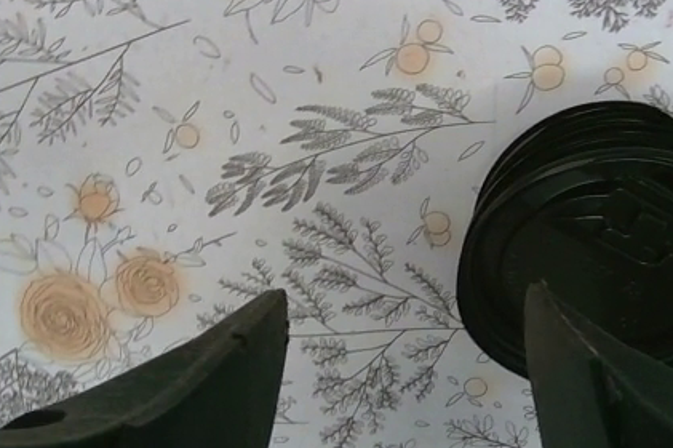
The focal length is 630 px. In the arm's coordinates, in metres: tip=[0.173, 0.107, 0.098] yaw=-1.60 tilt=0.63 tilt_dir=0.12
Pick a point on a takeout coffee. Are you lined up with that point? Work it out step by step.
Takeout coffee: pixel (619, 255)
Spot straight below the gripper: (434, 219)
Offset right in the image ≈ 0.059 m
Offset up in the image ≈ 0.000 m
Image right, in the arm's axes = (cos(yaw), sin(yaw)) = (cos(-1.60), sin(-1.60)) = (-0.029, -1.000)
Image up, in the arm's axes = (-sin(yaw), cos(yaw)) = (1.000, -0.029)
Move = offset right * image right + offset up * image up = 0.059 * (-0.029, -1.000) + 0.000 * (1.000, -0.029) = (-0.002, -0.059) m
Target = tip + move = (0.173, 0.107) + (-0.002, -0.059) = (0.171, 0.048) m
Length of the move = sqrt((-0.002)^2 + (-0.059)^2) = 0.059 m
Lined up (within 0.02 m)? 0.059 >= 0.02, so no
